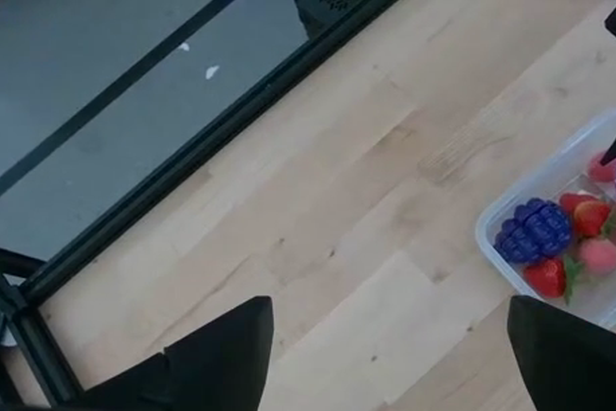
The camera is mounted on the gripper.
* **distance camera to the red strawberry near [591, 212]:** 33.6 centimetres
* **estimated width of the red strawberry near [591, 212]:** 2.3 centimetres
